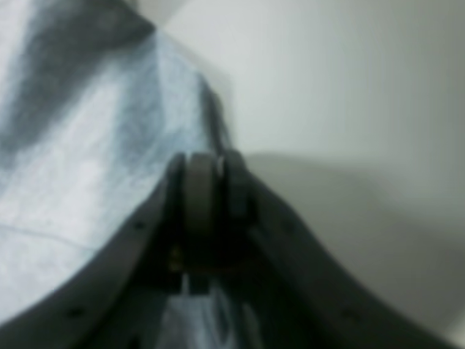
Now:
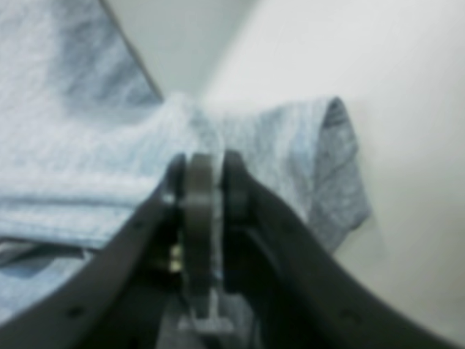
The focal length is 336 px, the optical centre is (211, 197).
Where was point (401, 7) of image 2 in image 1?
out of view
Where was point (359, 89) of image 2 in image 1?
out of view
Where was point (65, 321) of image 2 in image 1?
on the gripper
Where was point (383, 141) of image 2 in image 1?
out of view
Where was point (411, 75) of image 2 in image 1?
out of view
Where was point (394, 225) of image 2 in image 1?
out of view
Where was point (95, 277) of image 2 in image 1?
on the gripper
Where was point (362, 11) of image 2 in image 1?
out of view
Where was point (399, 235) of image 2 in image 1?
out of view
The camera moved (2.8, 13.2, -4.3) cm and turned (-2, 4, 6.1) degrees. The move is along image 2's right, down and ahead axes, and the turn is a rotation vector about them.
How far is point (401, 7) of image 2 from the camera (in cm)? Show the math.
Same point in image 1: out of view, so can't triangulate
Depth by eye ≈ 13.1 cm
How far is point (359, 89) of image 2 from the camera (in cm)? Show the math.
Same point in image 1: out of view, so can't triangulate
Depth by eye ≈ 13.7 cm
